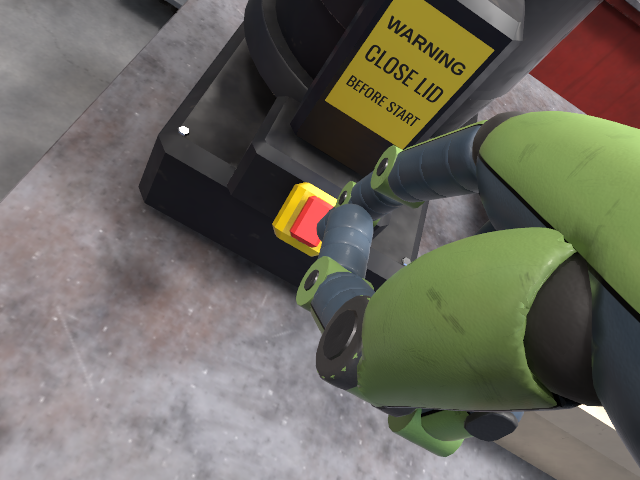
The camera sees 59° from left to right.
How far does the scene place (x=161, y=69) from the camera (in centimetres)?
73.2

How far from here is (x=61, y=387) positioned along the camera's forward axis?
49.0 centimetres

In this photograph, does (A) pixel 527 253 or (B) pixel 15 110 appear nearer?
(A) pixel 527 253

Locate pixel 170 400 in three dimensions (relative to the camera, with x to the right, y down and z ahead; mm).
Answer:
(-140, 151, 528)

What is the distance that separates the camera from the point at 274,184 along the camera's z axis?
1.612 ft

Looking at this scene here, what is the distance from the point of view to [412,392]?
10.2cm

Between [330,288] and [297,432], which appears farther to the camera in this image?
[297,432]

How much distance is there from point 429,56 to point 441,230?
0.464 metres

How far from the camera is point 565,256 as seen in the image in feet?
0.257

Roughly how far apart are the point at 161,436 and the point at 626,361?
506 millimetres

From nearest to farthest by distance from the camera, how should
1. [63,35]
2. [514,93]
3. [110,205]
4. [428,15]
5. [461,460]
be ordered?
[428,15] → [110,205] → [461,460] → [514,93] → [63,35]

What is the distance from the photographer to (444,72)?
1.310 ft

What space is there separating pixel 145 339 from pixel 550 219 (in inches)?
20.19

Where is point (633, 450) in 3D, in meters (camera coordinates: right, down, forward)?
(0.036, 0.024, 0.064)

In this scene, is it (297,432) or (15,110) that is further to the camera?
(15,110)

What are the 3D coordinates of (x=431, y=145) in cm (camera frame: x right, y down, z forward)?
(3.0, -2.6, 15.2)

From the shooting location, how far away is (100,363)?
1.690 ft

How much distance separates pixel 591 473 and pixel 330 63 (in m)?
0.559

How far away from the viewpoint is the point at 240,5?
2.877 ft

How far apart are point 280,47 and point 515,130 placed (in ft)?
1.541

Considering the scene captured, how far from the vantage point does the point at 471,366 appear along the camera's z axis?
0.281 ft

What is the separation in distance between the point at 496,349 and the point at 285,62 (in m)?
0.494

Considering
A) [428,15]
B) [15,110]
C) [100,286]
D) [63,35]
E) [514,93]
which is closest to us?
[428,15]
